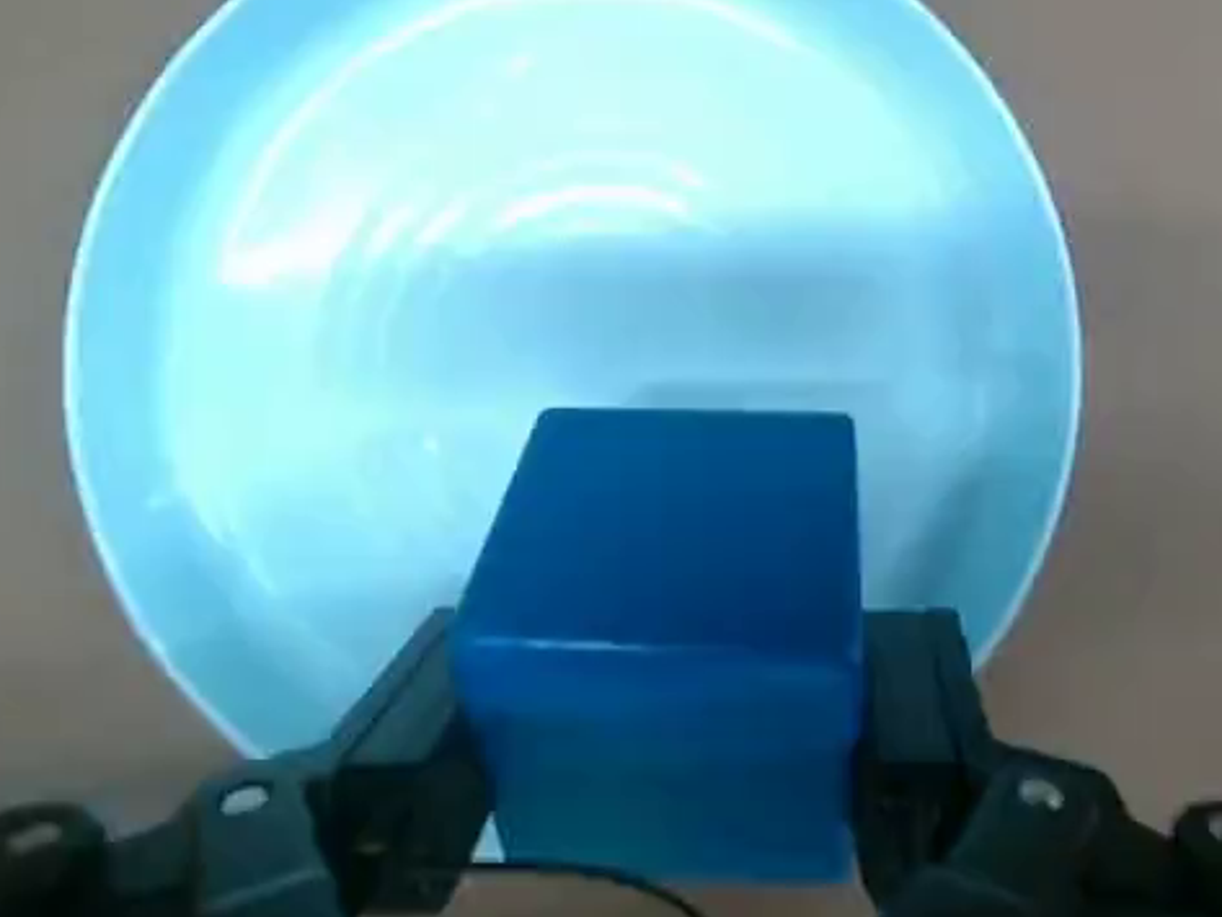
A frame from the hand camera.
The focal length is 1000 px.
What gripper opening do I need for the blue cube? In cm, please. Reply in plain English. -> In reality, the blue cube is 4.5 cm wide.
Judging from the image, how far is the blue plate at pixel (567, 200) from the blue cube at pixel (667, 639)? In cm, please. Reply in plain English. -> The blue plate and the blue cube sit about 11.1 cm from each other.
